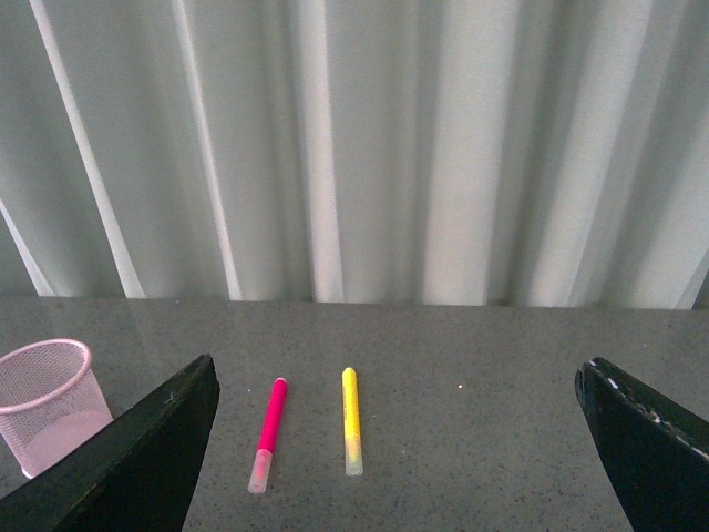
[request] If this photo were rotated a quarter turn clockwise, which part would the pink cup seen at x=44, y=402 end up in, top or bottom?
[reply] top
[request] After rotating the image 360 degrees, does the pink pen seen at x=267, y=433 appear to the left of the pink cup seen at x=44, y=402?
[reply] no
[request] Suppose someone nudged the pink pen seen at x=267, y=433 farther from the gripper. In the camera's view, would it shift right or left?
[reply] left
